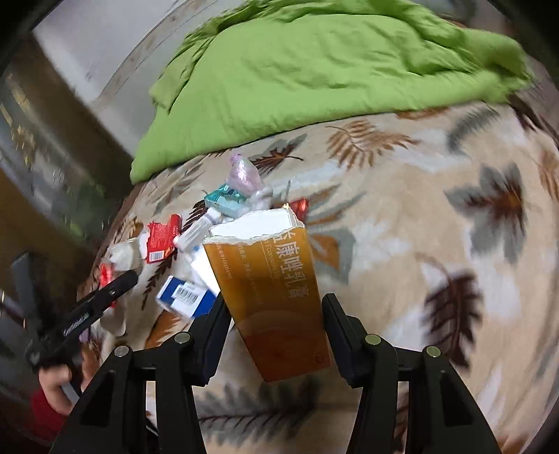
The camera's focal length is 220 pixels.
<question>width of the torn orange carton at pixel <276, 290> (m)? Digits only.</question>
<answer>0.044</answer>
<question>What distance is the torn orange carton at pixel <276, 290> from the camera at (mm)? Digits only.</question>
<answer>96</answer>
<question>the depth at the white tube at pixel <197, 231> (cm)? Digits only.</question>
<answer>17.7</answer>
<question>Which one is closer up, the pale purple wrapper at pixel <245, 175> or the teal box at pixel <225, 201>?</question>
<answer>pale purple wrapper</answer>
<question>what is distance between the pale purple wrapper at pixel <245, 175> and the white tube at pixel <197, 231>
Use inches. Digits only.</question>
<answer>2.9</answer>
